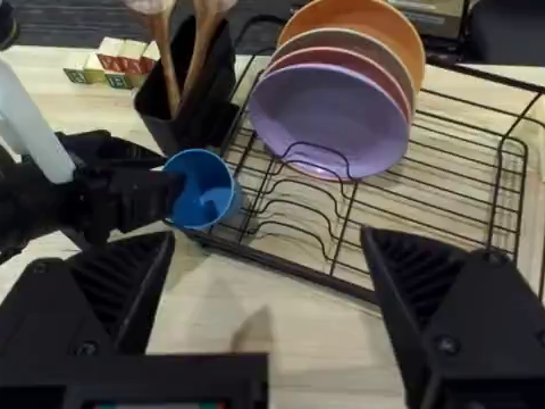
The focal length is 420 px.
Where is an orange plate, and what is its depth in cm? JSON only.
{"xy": [371, 17], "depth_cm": 45.2}
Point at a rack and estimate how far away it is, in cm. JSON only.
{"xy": [450, 197], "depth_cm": 52.0}
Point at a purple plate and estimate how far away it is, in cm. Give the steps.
Location: (320, 107)
Opposite edges: (256, 87), (402, 155)
Span in the image = √((402 - 256)² + (155 - 87)²) = 161 px
Actual span ≈ 17.1 cm
Distance = focal length · actual span / span in the image = 420 · 17.1 / 161 = 44.6 cm
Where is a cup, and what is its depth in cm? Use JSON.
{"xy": [209, 199], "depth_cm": 46.6}
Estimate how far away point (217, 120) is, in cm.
52.4
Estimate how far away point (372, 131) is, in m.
0.452
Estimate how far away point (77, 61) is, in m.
0.583
